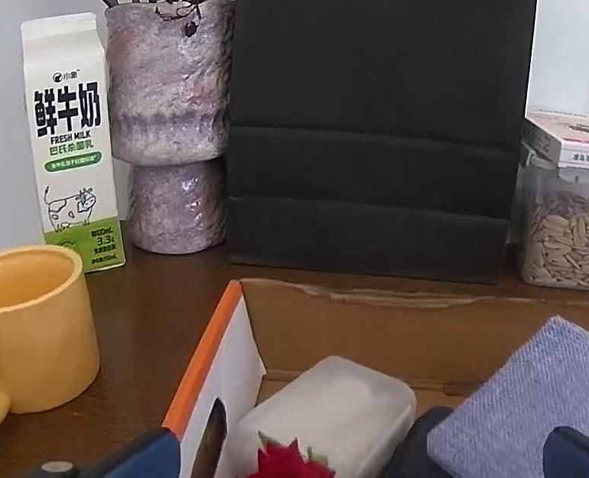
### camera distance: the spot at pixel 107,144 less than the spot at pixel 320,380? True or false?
False.

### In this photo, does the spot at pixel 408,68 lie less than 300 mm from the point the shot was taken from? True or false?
False.

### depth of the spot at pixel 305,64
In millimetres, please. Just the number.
473

